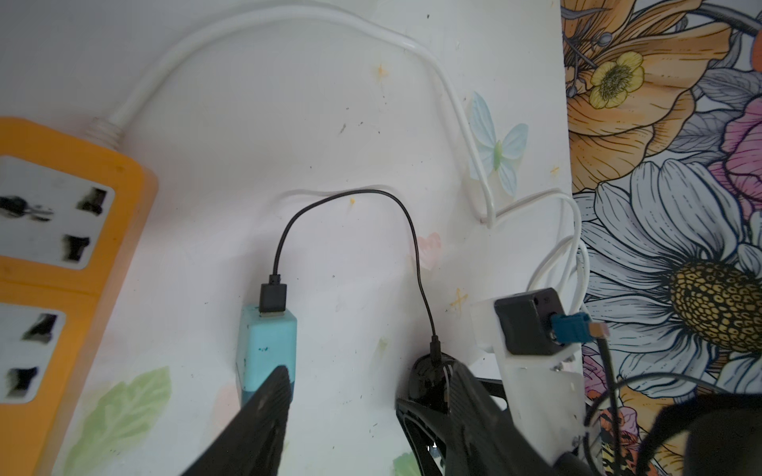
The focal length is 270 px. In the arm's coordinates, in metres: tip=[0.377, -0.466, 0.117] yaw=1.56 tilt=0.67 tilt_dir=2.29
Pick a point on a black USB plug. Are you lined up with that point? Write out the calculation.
Black USB plug: at (273, 296)
Spot straight below the gripper: (296, 302)
Error right in the picture ≈ -0.019 m
Error up in the picture ≈ 0.013 m
Picture right, in the arm's axes = (cos(yaw), sin(yaw)) = (cos(1.56), sin(1.56)) = (0.011, 1.000)
Picture up, in the arm's axes = (-sin(yaw), cos(yaw)) = (-1.000, 0.011)
Move = error right × picture right + error up × picture up = -0.019 × (0.011, 1.000) + 0.013 × (-1.000, 0.011) = (-0.013, -0.019) m
New position = tip + move = (0.377, -0.466) + (-0.013, -0.019) = (0.364, -0.485) m
Length of the move = √((-0.013)² + (-0.019)²) = 0.023 m
Lined up (within 0.02 m)? 0.023 ≥ 0.02, so no
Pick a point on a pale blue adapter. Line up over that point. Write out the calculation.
Pale blue adapter: at (268, 342)
Spot straight below the gripper: (296, 302)
Error right in the picture ≈ -0.024 m
Error up in the picture ≈ -0.007 m
Picture right, in the arm's axes = (cos(yaw), sin(yaw)) = (cos(1.56), sin(1.56)) = (0.011, 1.000)
Picture up, in the arm's axes = (-sin(yaw), cos(yaw)) = (-1.000, 0.011)
Move = error right × picture right + error up × picture up = -0.024 × (0.011, 1.000) + (-0.007) × (-1.000, 0.011) = (0.007, -0.024) m
New position = tip + move = (0.377, -0.466) + (0.007, -0.024) = (0.384, -0.490) m
Length of the move = √(0.007² + (-0.024)²) = 0.025 m
Already lined up (within 0.02 m)? 0.025 ≥ 0.02, so no
